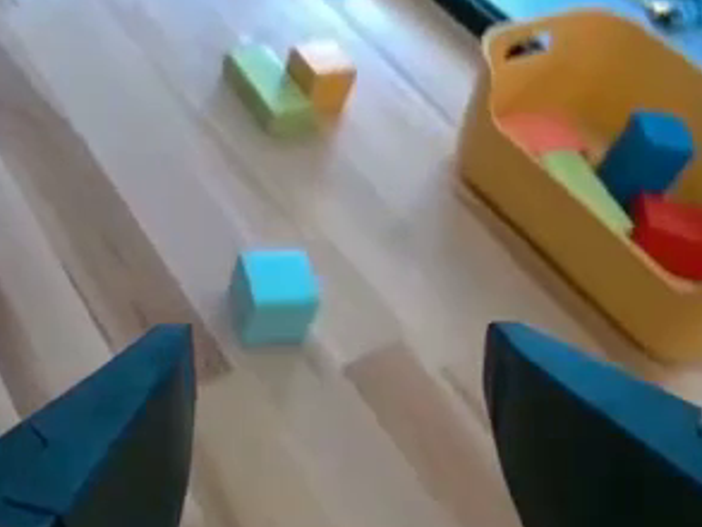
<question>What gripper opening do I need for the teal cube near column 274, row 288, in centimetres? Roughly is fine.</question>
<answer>The width across the teal cube near column 274, row 288 works out to 4cm.</answer>
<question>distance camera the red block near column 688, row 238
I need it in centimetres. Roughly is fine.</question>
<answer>The red block near column 688, row 238 is at a depth of 42cm.</answer>
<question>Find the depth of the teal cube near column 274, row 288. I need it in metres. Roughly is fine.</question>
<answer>Along the camera's viewing axis, the teal cube near column 274, row 288 is 0.33m out.</answer>
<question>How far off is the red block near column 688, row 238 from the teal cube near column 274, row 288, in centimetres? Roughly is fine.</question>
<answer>The Euclidean distance from the teal cube near column 274, row 288 to the red block near column 688, row 238 measures 24cm.</answer>
